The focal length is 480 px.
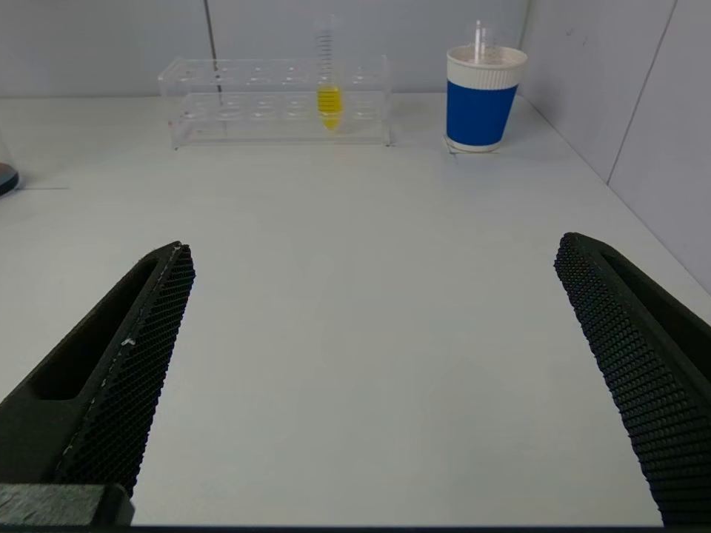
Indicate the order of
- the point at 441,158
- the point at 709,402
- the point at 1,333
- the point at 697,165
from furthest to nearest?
the point at 441,158 → the point at 697,165 → the point at 1,333 → the point at 709,402

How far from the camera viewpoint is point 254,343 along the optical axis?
11.38 inches

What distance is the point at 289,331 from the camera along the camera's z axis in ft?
0.980

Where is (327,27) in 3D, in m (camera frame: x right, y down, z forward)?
(-0.036, -0.304, 0.613)

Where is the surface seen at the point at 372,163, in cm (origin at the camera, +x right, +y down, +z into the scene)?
(1.6, -10.3, 48.6)

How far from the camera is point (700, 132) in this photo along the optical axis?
0.338 meters

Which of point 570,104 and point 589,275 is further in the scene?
point 570,104

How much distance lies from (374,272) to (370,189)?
4.83 inches

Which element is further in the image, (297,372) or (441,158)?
(441,158)

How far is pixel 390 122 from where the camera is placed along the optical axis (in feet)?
1.892

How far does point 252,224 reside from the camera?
0.396 metres

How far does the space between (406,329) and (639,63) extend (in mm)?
305

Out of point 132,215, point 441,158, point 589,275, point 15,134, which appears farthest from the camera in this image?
point 15,134

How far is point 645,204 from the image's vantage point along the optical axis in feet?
1.311

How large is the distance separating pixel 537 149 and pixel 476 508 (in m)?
0.408

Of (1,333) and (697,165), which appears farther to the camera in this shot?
(697,165)

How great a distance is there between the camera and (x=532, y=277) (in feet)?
1.131

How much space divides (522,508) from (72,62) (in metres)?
0.720

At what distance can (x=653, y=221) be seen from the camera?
390mm

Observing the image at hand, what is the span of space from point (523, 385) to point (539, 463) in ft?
0.155

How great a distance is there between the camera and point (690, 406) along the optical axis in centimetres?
7.7

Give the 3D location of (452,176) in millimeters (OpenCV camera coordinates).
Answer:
(92, -86, 467)

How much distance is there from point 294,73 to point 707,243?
51.1 cm
